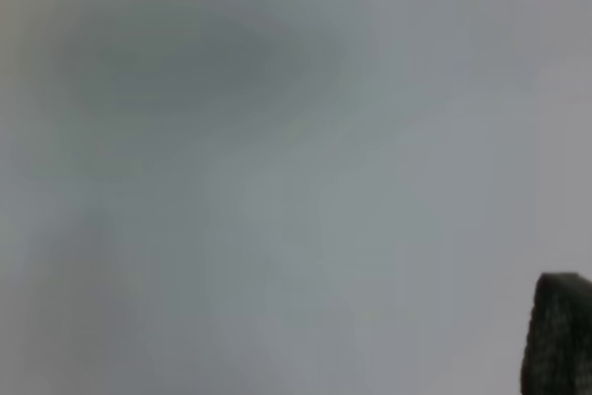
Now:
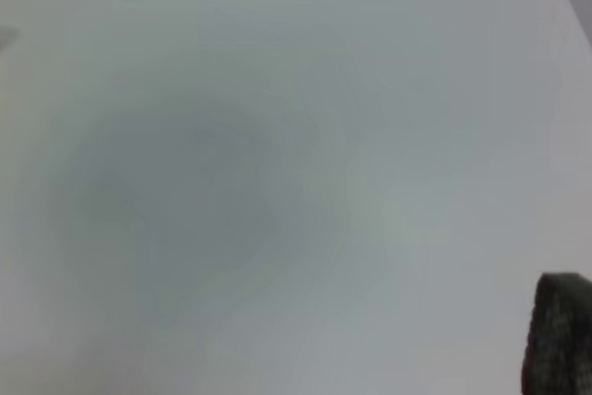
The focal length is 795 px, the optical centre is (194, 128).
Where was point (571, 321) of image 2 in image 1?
on the gripper
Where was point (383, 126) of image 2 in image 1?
[396, 50]
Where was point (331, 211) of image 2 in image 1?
[337, 145]
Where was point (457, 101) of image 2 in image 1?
[476, 23]
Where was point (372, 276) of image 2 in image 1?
[375, 216]
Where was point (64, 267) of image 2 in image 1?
[62, 198]
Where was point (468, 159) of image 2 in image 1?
[482, 90]
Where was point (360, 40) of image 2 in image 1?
out of view
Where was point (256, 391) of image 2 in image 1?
[253, 333]
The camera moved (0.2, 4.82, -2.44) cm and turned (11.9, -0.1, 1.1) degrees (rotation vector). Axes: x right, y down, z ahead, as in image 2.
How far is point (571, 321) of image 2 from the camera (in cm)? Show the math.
In image 1: it moves with the camera, so can't triangulate
Depth by eye ≈ 10.6 cm
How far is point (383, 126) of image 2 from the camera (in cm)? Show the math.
In image 1: (396, 50)
Lens distortion: small
Corrected for the turn = (396, 50) rotated by (-11.9, 0.1, -1.1) degrees = (398, 212)
Parallax in y = 212 - 126 = 86 px
Pixels from centre = 212 - 128 = 84 px
Depth = (focal length × move down - pixels from centre × move ahead) / parallax = (795 × 4.82 - 84 × (-2.44)) / 86 = (3831.9 - (-204.96)) / 86 = 4036.86 / 86 = 46.9 cm
